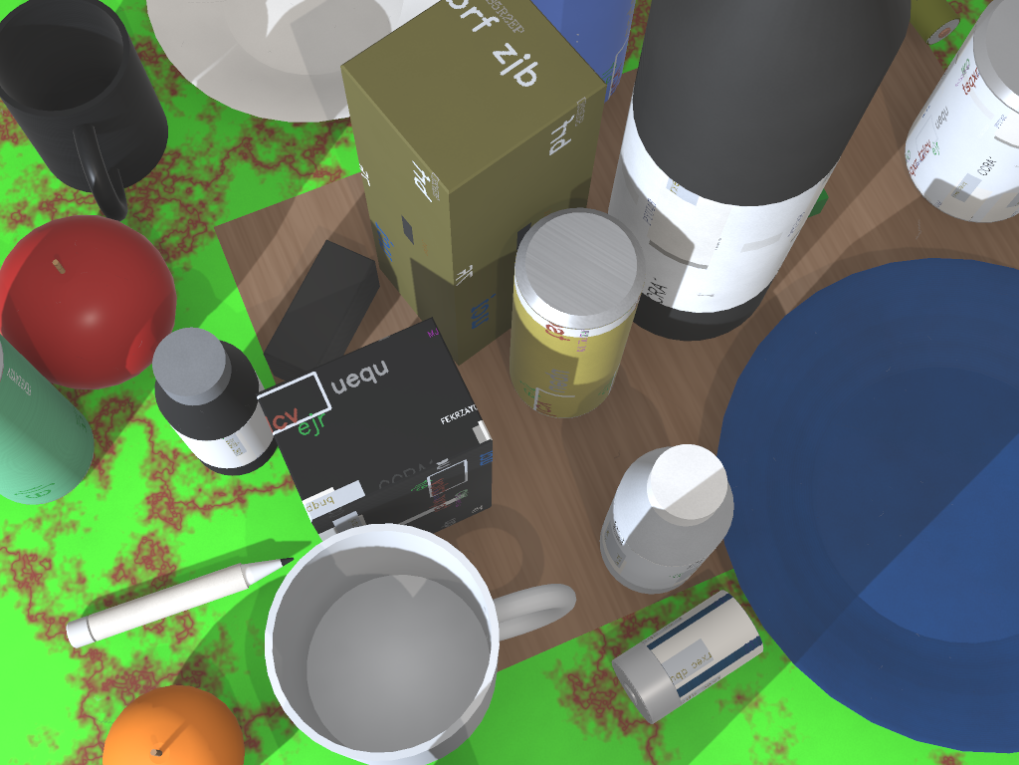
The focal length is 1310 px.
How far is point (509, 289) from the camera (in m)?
0.60
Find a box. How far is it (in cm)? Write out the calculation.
Position in the image: (384, 436)
Opposite edges: (294, 485), (475, 406)
Apparent size = √((475 − 294)² + (485 − 406)²) = 197 px
True size ≈ 7.7 cm
Depth = focal length × true size / apparent size = 1310 × 7.7 / 197 = 51.2 cm
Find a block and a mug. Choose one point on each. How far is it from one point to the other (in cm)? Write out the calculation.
Block: at (323, 312), depth ≈ 62.3 cm
Mug: at (393, 642), depth ≈ 60.5 cm
Offset across the image ≈ 15.8 cm
Depth offset = 62.3 − 60.5 = 1.8 cm
Straight-line distance = √(offset across the image² + depth offset²) = √(15.8² + 1.8²) = 15.9 cm
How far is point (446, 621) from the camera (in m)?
0.61
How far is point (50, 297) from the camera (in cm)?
58.0
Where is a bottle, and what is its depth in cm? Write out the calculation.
Position in the image: (666, 518)
Opposite edges: (616, 493), (717, 543)
Apparent size = √((717 − 616)² + (543 − 493)²) = 113 px
True size ≈ 4.6 cm
Depth = focal length × true size / apparent size = 1310 × 4.6 / 113 = 53.3 cm
